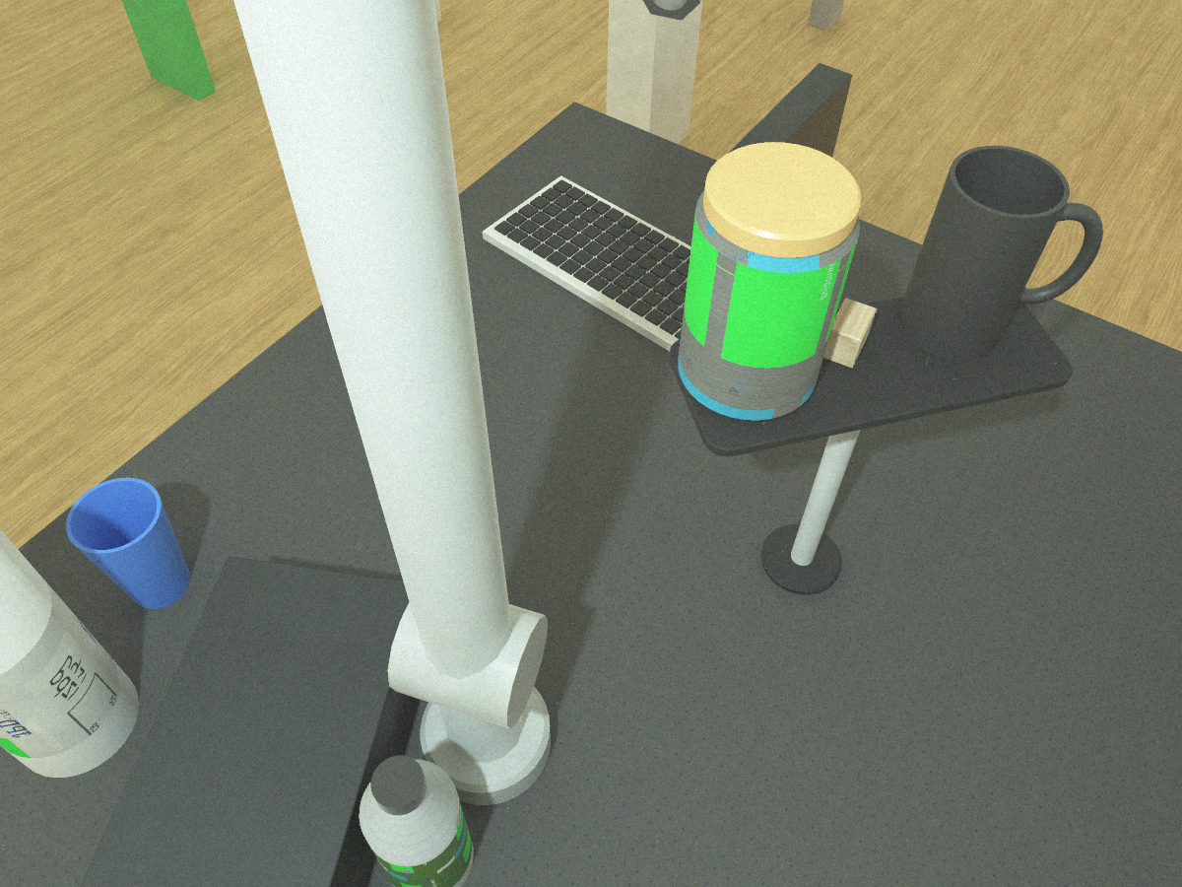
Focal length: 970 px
the depth at the bottle at (416,824), in centimetres? -> approximately 56.3 centimetres
Could you tell me how far apart the jar at (765,277) and the block at (849,332) really are, in centimetres? -> approximately 12.9 centimetres
What depth would a depth sensor at the camera report for the block at (849,332), in centimetres? -> approximately 60.1 centimetres
Next: the spot at (820,204) or the spot at (347,718), which is closer to the camera? -> the spot at (820,204)
